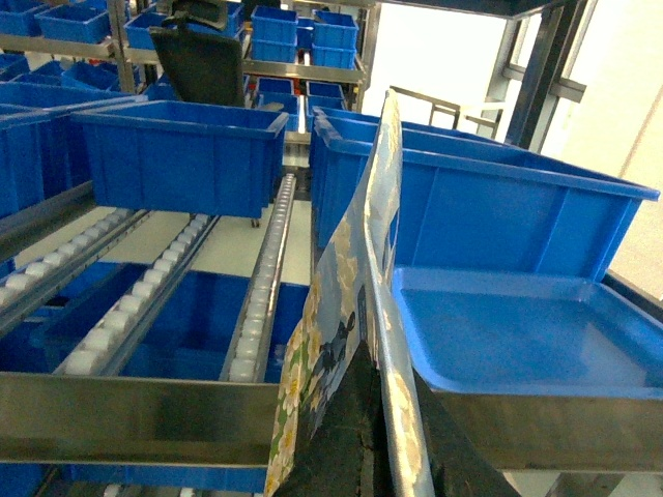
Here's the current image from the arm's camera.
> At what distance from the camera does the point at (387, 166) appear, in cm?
about 12.6 centimetres
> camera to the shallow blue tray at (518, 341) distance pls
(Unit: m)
about 0.480 metres
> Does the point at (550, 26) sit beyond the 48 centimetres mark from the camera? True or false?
true
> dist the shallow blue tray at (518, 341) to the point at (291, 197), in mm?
about 606 millimetres
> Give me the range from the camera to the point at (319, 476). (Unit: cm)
about 6.1 centimetres
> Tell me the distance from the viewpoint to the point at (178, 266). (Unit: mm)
about 594 millimetres
